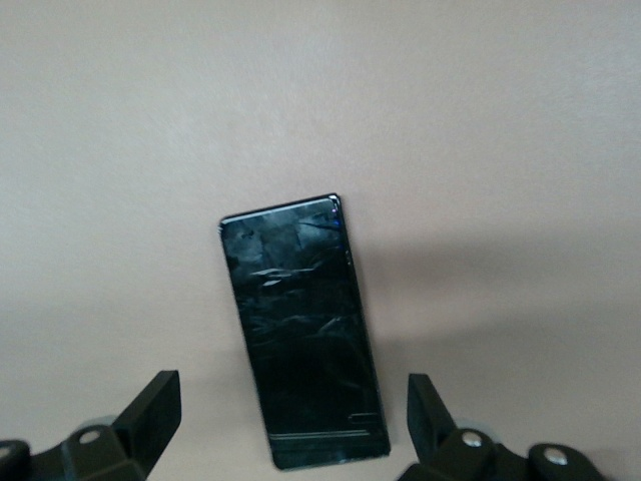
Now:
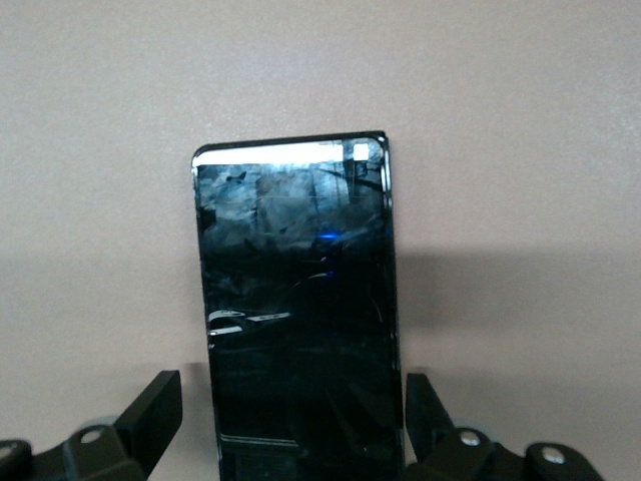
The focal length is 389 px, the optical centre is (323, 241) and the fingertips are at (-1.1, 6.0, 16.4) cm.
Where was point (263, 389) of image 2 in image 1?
[284, 365]
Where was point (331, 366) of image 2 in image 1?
[324, 345]
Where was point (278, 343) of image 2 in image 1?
[289, 334]
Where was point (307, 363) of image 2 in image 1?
[309, 345]
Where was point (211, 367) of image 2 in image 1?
[249, 356]
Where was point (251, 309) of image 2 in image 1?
[269, 316]
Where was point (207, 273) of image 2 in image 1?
[238, 297]
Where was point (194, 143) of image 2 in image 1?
[217, 214]
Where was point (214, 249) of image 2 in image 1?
[240, 281]
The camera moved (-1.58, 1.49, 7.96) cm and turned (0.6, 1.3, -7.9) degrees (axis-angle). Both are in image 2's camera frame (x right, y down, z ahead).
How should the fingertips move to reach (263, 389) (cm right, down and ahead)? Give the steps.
Match in image 1: (284, 365)
Lens distortion: small
Corrected for the turn = (284, 365) rotated by (-0.6, -1.3, 7.9) degrees = (258, 363)
Disparity in y = 363 - 389 = -26 px
Pixels from centre = 363 - 241 = 122 px
Depth = (focal length * move down - pixels from centre * move ahead) / disparity = (389 * 1.49 - 122 * 7.96) / (-26) = (579.61 - 971.12) / (-26) = -391.51 / (-26) = 15.1 cm
Right of the camera = (x - centre x) * depth / focal length = (263 - 323) * 15.1 / 389 = -2.3 cm
Down from the camera = (y - centre y) * depth / focal length = (389 - 241) * 15.1 / 389 = 5.7 cm
From the fingertips = (right, down, depth) - fingertips = (-2.3, 5.7, 15.1) - (-1.1, 6.0, 16.4) = (-1.2, -0.3, -1.3) cm
Would closing now pinch that exact spot? yes
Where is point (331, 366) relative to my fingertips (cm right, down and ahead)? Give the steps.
Match in image 1: (324, 345)
Lens distortion: small
Corrected for the turn = (324, 345) rotated by (-0.6, -1.3, 7.9) degrees = (301, 348)
Disparity in x = 301 - 331 = -30 px
Pixels from centre = 301 - 323 = -22 px
Depth = (focal length * move right - pixels from centre * move ahead) / disparity = (389 * (-1.58) - (-22) * 7.96) / (-30) = (-614.62 - (-175.12)) / (-30) = -439.5 / (-30) = 14.7 cm
Right of the camera = (x - centre x) * depth / focal length = (331 - 323) * 14.7 / 389 = 0.3 cm
Down from the camera = (y - centre y) * depth / focal length = (366 - 241) * 14.7 / 389 = 4.7 cm
From the fingertips = (right, down, depth) - fingertips = (0.3, 4.7, 14.7) - (-1.1, 6.0, 16.4) = (1.4, -1.3, -1.7) cm
Would closing now pinch that exact spot? maybe
